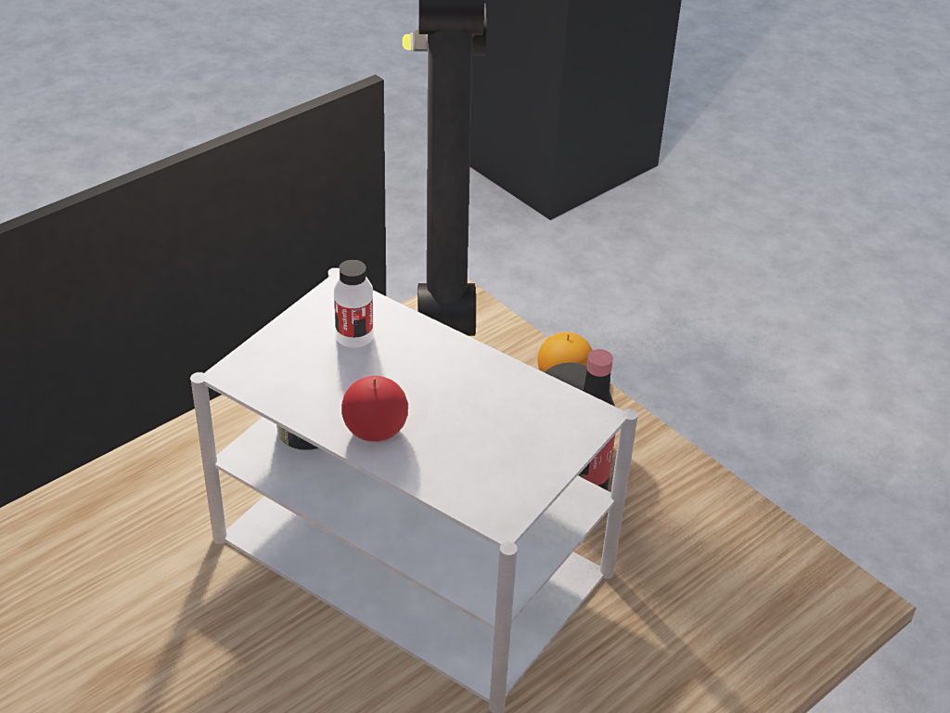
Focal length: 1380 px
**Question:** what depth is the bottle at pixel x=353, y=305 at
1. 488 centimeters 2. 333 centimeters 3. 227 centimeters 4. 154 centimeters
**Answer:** 4

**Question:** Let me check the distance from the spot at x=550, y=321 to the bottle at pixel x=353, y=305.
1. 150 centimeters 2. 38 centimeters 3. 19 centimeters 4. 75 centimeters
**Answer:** 1

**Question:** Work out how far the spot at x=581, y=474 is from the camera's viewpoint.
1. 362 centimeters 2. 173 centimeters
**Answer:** 2

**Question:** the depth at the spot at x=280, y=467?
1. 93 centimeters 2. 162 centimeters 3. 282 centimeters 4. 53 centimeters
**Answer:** 2

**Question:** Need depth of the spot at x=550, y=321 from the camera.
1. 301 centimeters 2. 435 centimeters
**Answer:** 1

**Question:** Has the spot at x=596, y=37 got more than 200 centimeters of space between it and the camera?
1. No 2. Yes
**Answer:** 2

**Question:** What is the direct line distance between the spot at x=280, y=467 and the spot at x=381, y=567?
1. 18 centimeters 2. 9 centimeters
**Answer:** 1

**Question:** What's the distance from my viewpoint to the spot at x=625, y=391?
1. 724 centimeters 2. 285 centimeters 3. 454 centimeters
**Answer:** 2

